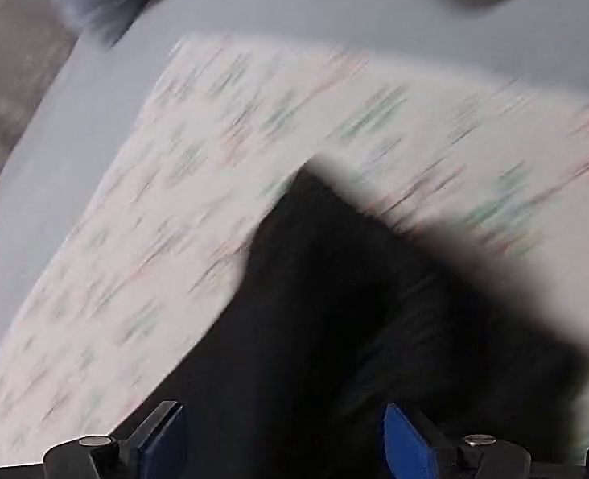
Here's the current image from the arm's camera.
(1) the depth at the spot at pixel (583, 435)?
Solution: 5.7 in
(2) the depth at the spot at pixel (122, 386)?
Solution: 14.1 in
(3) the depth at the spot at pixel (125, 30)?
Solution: 33.5 in
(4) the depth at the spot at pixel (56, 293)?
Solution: 21.3 in
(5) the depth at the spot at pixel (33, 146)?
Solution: 40.4 in
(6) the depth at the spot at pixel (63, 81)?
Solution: 43.1 in
